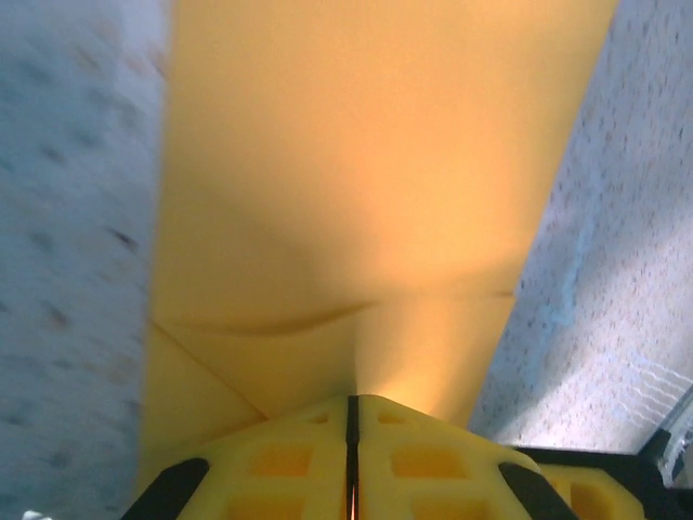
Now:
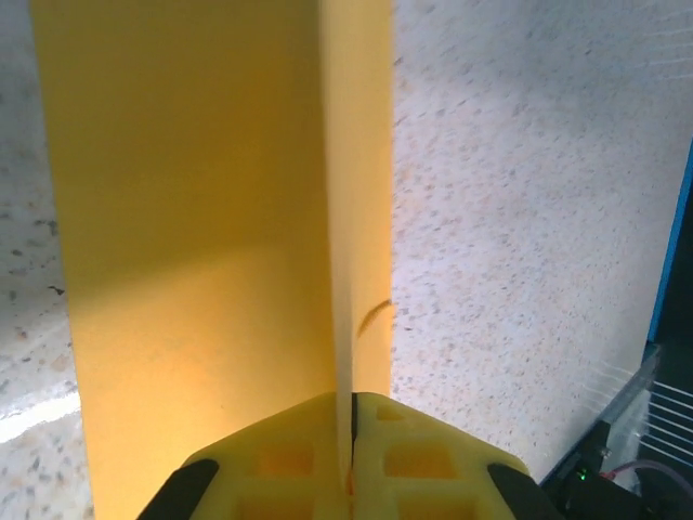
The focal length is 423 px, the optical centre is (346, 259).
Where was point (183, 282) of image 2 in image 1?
[319, 242]
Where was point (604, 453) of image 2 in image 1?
[662, 463]
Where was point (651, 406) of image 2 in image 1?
out of view
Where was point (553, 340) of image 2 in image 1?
[653, 343]
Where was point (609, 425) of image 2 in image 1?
[667, 432]
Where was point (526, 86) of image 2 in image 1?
out of view
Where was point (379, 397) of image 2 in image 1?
on the gripper
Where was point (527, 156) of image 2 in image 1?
out of view
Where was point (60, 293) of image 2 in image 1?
[128, 245]
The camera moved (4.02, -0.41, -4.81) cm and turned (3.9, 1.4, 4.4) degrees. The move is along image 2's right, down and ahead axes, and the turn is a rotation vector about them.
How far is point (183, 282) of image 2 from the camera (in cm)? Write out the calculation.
In image 1: (319, 242)
Lens distortion: small
Without the rotation = (319, 242) rotated by (-3.9, -1.4, -4.4) degrees = (308, 273)
Shift in x = 308 - 183 = 125 px
Pixels from centre = 308 - 346 = -38 px
Depth = (focal length * move right - pixels from centre * move ahead) / shift = (423 * 4.02 - (-38) * (-4.81)) / 125 = (1700.46 - 182.78) / 125 = 1517.68 / 125 = 12.1 cm
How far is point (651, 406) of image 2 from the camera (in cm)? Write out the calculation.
In image 1: out of view, so can't triangulate
Depth by eye ~ 60.8 cm
